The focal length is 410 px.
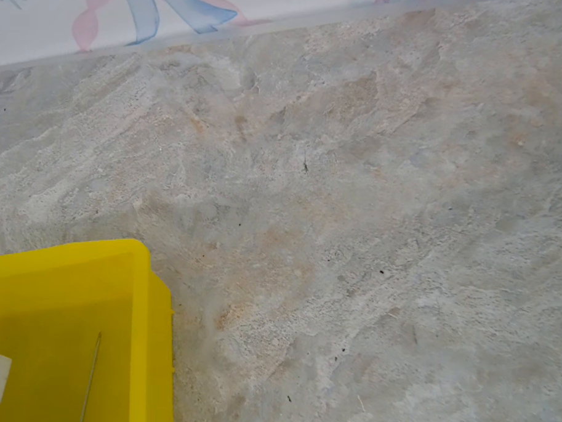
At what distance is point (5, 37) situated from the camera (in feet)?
1.58

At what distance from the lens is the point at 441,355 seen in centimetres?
29.4

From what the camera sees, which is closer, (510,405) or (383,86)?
(510,405)

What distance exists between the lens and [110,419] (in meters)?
0.29

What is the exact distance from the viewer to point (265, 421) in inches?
11.23

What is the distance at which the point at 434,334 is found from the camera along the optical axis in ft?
0.99

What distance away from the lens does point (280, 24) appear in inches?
18.18

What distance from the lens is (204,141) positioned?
1.323ft

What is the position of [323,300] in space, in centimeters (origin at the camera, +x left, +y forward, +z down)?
(-3.2, 32.1, 6.7)

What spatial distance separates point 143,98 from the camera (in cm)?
43.7

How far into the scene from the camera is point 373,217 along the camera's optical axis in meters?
0.35

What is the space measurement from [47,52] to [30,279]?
1.047ft

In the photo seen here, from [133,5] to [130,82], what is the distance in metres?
0.08

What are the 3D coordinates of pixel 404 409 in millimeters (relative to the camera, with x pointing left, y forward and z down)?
(-84, 280, 130)

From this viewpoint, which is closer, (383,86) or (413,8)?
(383,86)

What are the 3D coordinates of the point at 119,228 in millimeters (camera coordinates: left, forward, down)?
(148, 370, 17)

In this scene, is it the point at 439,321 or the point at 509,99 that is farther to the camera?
the point at 509,99

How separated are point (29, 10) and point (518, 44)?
496 mm

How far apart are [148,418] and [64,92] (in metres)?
0.36

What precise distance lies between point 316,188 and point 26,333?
0.27 metres

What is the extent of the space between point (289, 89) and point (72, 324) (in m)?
0.28

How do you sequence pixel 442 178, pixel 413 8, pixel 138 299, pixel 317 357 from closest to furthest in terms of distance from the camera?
pixel 138 299 → pixel 317 357 → pixel 442 178 → pixel 413 8

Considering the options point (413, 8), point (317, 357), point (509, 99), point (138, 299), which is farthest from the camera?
point (413, 8)
